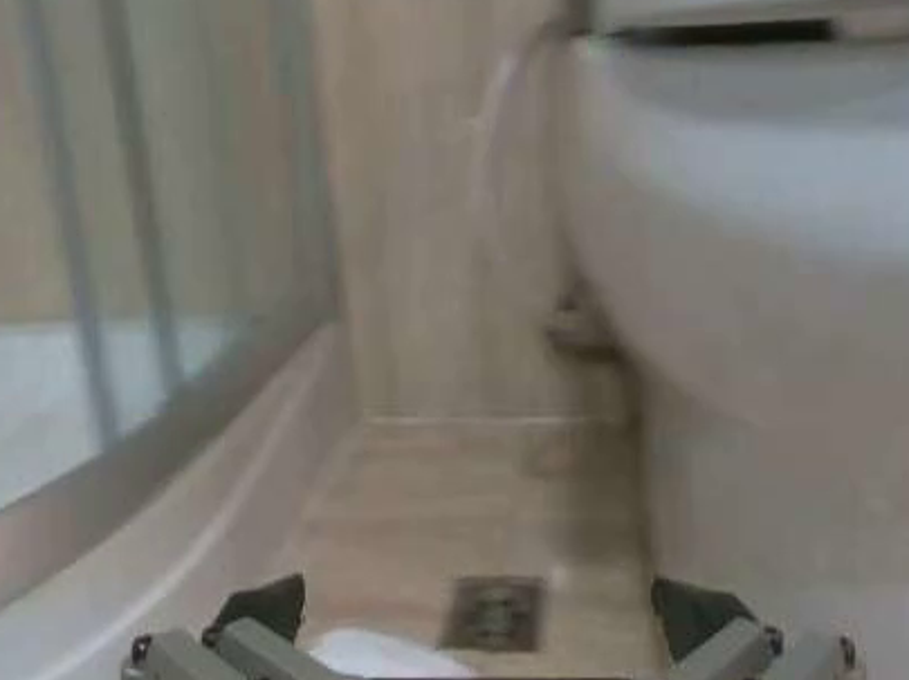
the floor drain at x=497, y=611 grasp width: 103 millimeters
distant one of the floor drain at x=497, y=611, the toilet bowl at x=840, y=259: the floor drain
